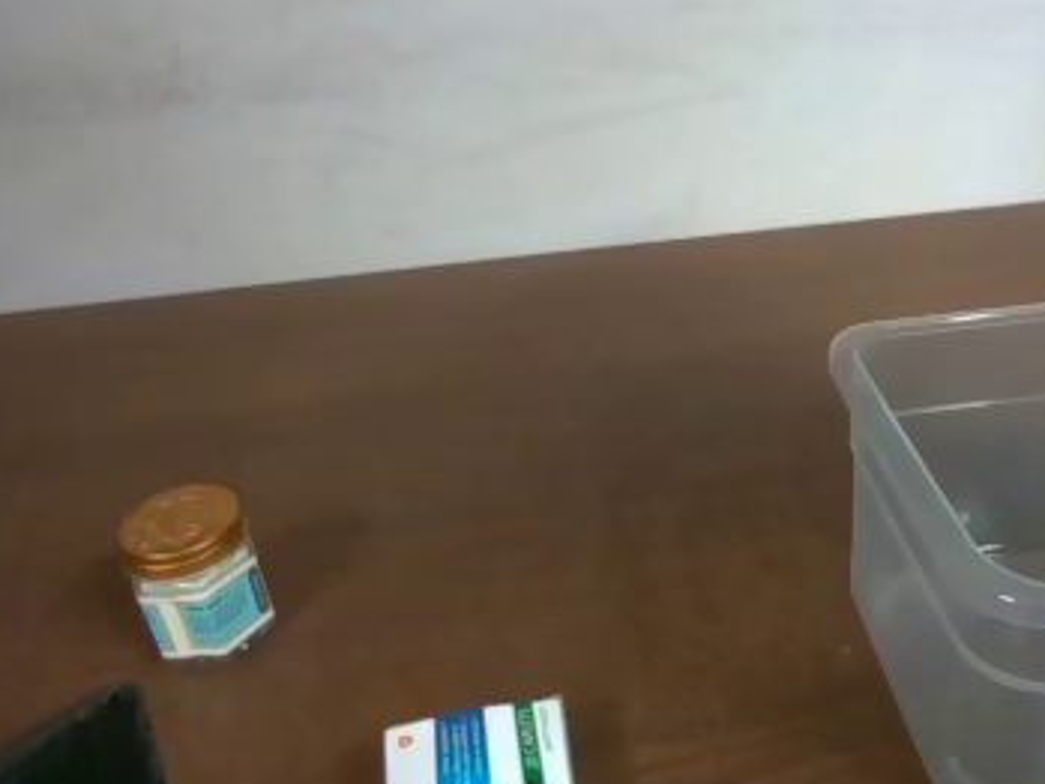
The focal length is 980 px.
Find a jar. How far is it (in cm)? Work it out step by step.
Pixel: (193, 564)
Edges: (170, 493), (220, 656)
Size in pixels = sqrt((220 - 170)**2 + (656 - 493)**2) = 170 px
Real size ~ 5.9 cm
Depth = focal length * real size / size in pixels = 980 * 5.9 / 170 = 34.0 cm
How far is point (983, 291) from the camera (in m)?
0.548
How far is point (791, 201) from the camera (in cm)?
64.5
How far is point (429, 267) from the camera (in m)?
0.622
